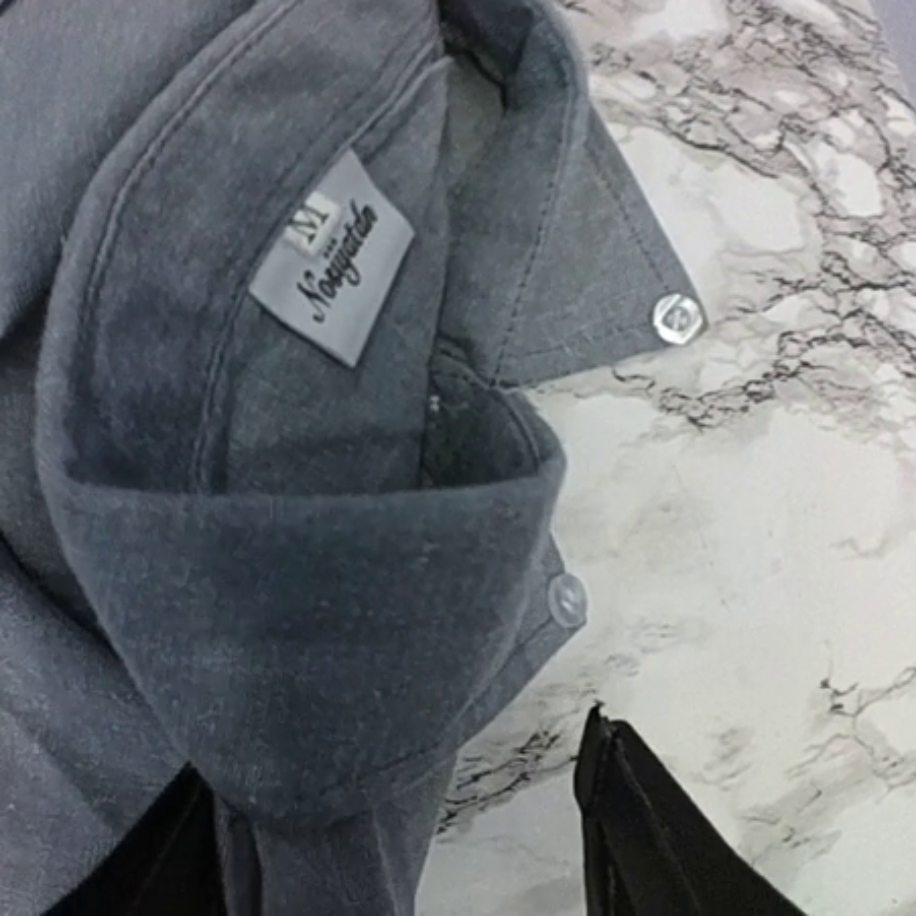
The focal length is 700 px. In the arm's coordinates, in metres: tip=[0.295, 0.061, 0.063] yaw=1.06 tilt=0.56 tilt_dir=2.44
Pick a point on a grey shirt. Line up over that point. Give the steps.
Grey shirt: at (98, 531)
Going straight down, the gripper lands at: (399, 777)
Gap right in the picture ≈ -0.039 m
Gap up in the picture ≈ 0.037 m
Picture right, in the arm's axes = (cos(yaw), sin(yaw)) = (cos(1.06), sin(1.06)) = (0.489, 0.872)
Picture up, in the arm's axes = (-sin(yaw), cos(yaw)) = (-0.872, 0.489)
Move = gap right · picture right + gap up · picture up = -0.039 · (0.489, 0.872) + 0.037 · (-0.872, 0.489) = (-0.051, -0.016) m
Target = tip + move = (0.295, 0.061) + (-0.051, -0.016) = (0.244, 0.045) m
Distance to move = √((-0.051)² + (-0.016)²) = 0.053 m
Lined up before moving (within 0.02 m)? 0.053 ≥ 0.02, so no
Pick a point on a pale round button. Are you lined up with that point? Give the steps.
Pale round button: at (677, 315)
Going straight down, the gripper lands at: (399, 777)
Gap right in the picture ≈ 0.074 m
Gap up in the picture ≈ 0.081 m
Picture right, in the arm's axes = (cos(yaw), sin(yaw)) = (cos(1.06), sin(1.06)) = (0.489, 0.872)
Picture up, in the arm's axes = (-sin(yaw), cos(yaw)) = (-0.872, 0.489)
Move = gap right · picture right + gap up · picture up = 0.074 · (0.489, 0.872) + 0.081 · (-0.872, 0.489) = (-0.034, 0.104) m
Target = tip + move = (0.295, 0.061) + (-0.034, 0.104) = (0.261, 0.165) m
Distance to move = √((-0.034)² + 0.104²) = 0.109 m
Lined up (within 0.02 m)? 0.109 ≥ 0.02, so no
